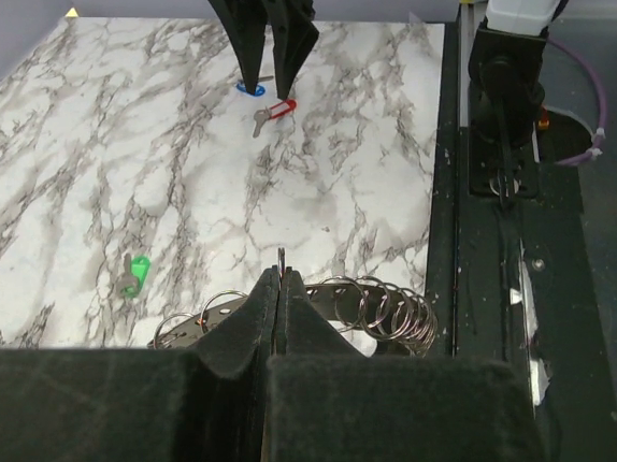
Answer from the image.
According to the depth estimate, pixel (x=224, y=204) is 0.495 meters from the camera.
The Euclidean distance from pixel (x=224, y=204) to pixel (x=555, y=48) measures 0.515 meters.
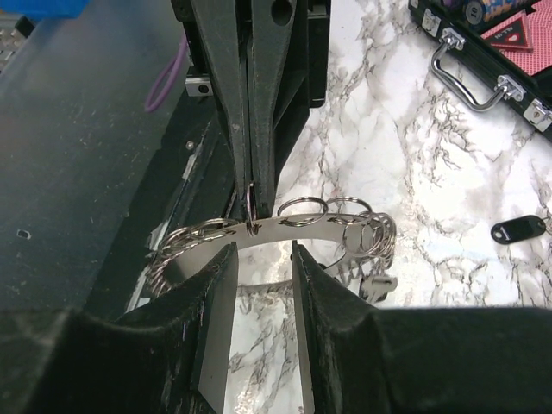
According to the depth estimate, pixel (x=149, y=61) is 0.535 meters from the camera.
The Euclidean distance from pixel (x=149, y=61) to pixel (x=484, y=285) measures 0.548 meters.
